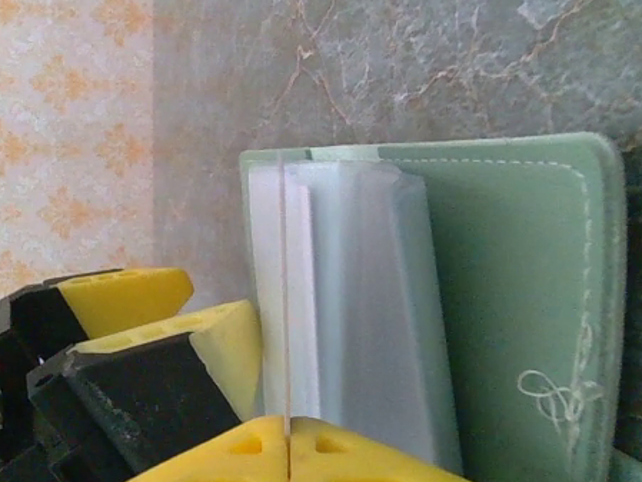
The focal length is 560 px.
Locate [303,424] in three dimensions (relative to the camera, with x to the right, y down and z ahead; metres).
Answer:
(-0.003, 0.028, 0.087)

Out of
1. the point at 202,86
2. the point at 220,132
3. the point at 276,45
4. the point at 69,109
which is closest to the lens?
the point at 276,45

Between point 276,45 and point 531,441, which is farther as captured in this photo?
point 276,45

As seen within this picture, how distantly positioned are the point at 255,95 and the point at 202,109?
114 mm

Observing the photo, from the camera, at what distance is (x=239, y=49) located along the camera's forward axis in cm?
24.8

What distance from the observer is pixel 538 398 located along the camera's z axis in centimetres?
8.5

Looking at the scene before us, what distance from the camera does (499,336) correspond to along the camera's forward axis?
9.2cm

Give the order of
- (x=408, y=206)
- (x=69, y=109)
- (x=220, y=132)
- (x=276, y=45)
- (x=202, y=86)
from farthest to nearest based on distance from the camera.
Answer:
(x=69, y=109) > (x=202, y=86) > (x=220, y=132) > (x=276, y=45) > (x=408, y=206)

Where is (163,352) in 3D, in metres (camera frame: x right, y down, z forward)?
(-0.046, 0.032, 0.161)

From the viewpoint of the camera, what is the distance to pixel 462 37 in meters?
0.10

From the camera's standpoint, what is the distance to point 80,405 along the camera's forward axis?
153mm

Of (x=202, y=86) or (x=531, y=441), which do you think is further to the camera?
(x=202, y=86)

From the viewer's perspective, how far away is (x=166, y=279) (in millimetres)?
277

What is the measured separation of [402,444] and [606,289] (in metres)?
0.05

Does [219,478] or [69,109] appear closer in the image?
[219,478]

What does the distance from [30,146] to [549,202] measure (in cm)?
60.6

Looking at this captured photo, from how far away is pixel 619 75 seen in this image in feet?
0.24

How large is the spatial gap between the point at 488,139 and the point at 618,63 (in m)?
0.03

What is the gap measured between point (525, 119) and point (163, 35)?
46.2 centimetres

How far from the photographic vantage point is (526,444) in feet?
0.29

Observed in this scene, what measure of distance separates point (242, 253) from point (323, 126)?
0.350 feet

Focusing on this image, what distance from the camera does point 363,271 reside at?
0.349 feet

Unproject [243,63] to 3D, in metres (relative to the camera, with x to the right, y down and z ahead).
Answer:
(-0.034, -0.078, 0.242)
